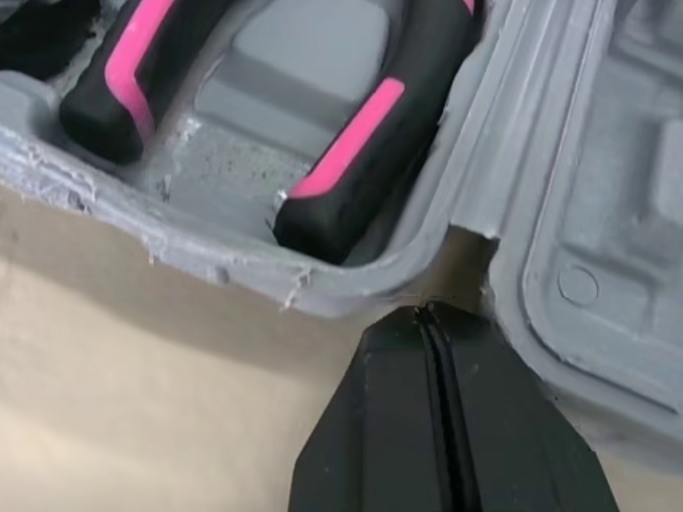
Which of these two is further from the camera: the point at (218, 31), the point at (26, 508)?
1. the point at (218, 31)
2. the point at (26, 508)

1

Which of these two is further from the camera: the point at (667, 127), the point at (207, 261)?
1. the point at (207, 261)
2. the point at (667, 127)

2

the depth at the point at (637, 128)?
1. 11.9 centimeters
2. 5.7 centimeters
3. 24.9 centimeters
4. 2.8 centimeters

1

